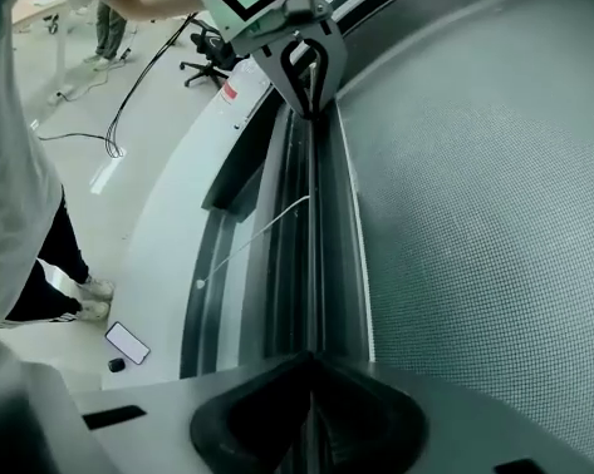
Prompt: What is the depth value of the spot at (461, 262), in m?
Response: 0.125 m.

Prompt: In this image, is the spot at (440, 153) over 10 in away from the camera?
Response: No.

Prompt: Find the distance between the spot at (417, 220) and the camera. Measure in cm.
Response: 17.2 cm.

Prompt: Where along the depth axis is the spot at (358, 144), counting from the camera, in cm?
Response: 29.0 cm.

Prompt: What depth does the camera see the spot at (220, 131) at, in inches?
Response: 43.0 in.

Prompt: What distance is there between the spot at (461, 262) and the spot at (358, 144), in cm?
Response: 24.1 cm.

